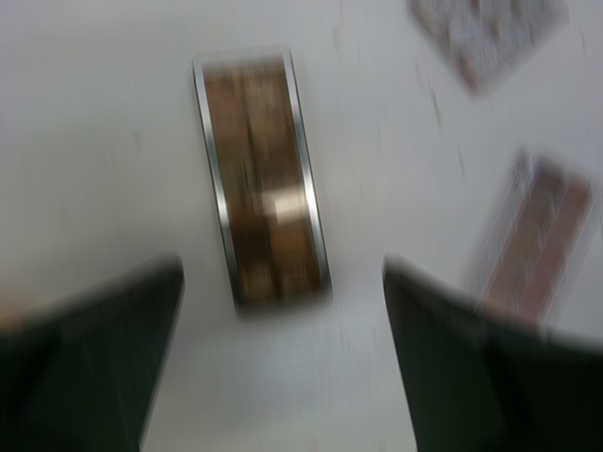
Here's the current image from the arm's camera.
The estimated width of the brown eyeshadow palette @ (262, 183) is 0.052 meters.
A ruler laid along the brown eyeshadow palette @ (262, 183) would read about 0.130 meters.
